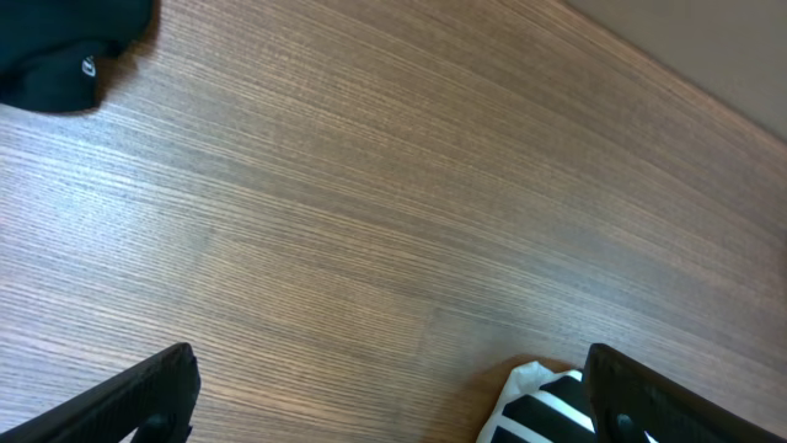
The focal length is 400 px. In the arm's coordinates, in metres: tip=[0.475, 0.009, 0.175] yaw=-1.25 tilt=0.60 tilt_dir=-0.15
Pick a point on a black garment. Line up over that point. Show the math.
Black garment: at (58, 32)
Going straight down, the gripper lands at: (313, 289)
Offset right in the image ~ -0.144 m
Offset up in the image ~ 0.145 m
Image right, in the arm's axes = (cos(yaw), sin(yaw)) = (cos(-1.25), sin(-1.25)) = (0.315, -0.949)
Image up, in the arm's axes = (-sin(yaw), cos(yaw)) = (0.949, 0.315)
Move = offset right * image right + offset up * image up = -0.144 * (0.315, -0.949) + 0.145 * (0.949, 0.315) = (0.092, 0.182) m
Target = tip + move = (0.475, 0.009) + (0.092, 0.182) = (0.567, 0.191) m
Length of the move = sqrt(0.092**2 + 0.182**2) = 0.204 m
Lined up before moving (within 0.02 m)? 0.204 >= 0.02, so no
